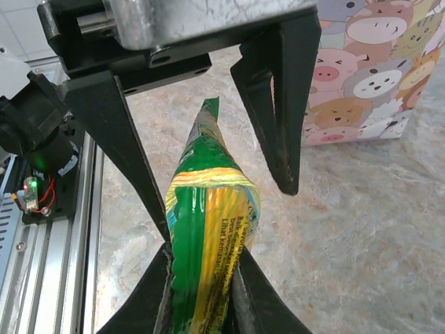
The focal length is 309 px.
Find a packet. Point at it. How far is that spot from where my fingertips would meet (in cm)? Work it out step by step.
Where the fingertips would meet: pixel (202, 258), depth: about 9.5 cm
Packet: pixel (209, 208), depth: about 6.9 cm
Ahead = object depth - fingertip depth = 6.9 - 9.5 = -2.6 cm
Right of the fingertips: about 0.1 cm
Down from the fingertips: about -2.1 cm
Total distance = sqrt(ahead^2 + right^2 + down^2) = sqrt((-2.6)^2 + 0.1^2 + (-2.1)^2) = 3.3 cm
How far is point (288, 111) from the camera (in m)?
0.13
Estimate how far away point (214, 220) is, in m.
0.07
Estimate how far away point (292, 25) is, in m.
0.12
